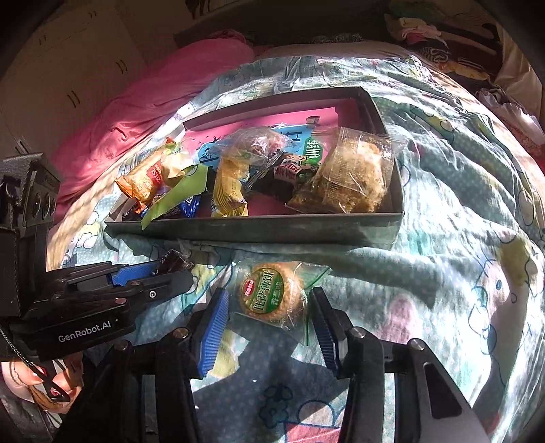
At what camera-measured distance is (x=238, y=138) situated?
16.7cm

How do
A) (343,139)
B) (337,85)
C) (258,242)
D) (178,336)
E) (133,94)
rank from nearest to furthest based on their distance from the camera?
(178,336) < (343,139) < (258,242) < (337,85) < (133,94)

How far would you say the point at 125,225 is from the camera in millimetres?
183

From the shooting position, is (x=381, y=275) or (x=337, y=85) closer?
(x=381, y=275)

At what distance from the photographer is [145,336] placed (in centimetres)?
14.1

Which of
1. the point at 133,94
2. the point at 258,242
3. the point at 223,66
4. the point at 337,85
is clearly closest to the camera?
the point at 258,242

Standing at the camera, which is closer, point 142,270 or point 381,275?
point 381,275

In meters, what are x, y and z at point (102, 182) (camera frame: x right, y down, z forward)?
(-0.455, -0.151, 0.418)

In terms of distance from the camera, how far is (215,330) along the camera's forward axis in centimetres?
8.8

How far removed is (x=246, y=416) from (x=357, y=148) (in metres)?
0.173

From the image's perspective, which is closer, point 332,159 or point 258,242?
point 332,159

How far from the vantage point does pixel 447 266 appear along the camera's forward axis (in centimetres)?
9.3

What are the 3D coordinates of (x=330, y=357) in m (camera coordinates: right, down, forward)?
(0.024, 0.046, 0.070)

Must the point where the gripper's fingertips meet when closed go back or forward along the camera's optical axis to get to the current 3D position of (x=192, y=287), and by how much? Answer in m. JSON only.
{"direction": "forward", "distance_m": 0.026}

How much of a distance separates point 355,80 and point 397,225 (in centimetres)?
41.4

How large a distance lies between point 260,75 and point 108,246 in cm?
56.1

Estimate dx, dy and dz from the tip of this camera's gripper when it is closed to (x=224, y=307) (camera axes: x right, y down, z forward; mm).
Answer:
(-27, 2, -18)

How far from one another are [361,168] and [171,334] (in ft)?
0.404

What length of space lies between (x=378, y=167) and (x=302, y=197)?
0.162 feet

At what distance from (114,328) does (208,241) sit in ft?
0.336

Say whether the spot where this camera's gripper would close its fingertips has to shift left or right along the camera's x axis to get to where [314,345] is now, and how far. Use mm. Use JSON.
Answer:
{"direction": "right", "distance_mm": 25}

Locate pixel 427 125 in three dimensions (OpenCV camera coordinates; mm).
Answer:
(181, -131, 163)

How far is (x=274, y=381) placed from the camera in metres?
0.104

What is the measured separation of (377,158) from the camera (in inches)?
3.98

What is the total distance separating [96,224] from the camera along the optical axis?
265 millimetres

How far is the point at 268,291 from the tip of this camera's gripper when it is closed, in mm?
22

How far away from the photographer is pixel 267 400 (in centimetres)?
9.8
